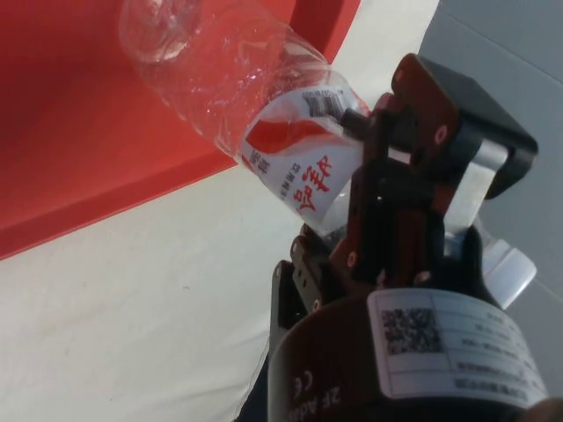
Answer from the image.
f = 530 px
Operator: How far is the point at (206, 351) from where the picture was taken in inches?
Robot: 28.9 inches.
Operator: How far off is the point at (83, 144) from whoever took this picture in inches?
Robot: 12.2 inches.
Operator: Give me the depth of the point at (133, 107). Report lengths in inches.
Robot: 12.6 inches.
Operator: Quick one: the point at (484, 25) or the point at (122, 134), which is farther out from the camera?
Robot: The point at (484, 25).
Operator: How far off is the point at (395, 14) from whoever took this picture in inches?
Robot: 19.7 inches.
Operator: Depth of the point at (194, 205) from the viewer in inches?
Robot: 18.0 inches.
Operator: How far apart are the point at (194, 205) and the point at (122, 134) in real space, point to point in inches?
Robot: 5.4 inches.
